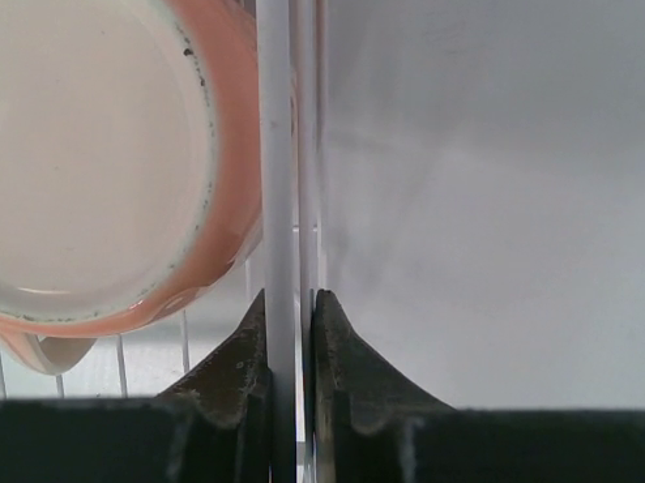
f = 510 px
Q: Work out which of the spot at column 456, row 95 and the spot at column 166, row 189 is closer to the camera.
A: the spot at column 166, row 189
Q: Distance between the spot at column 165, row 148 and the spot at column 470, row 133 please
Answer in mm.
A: 159 mm
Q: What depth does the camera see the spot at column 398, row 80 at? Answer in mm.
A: 213 mm
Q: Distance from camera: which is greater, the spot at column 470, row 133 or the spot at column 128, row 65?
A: the spot at column 470, row 133
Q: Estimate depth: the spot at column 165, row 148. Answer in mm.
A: 88 mm
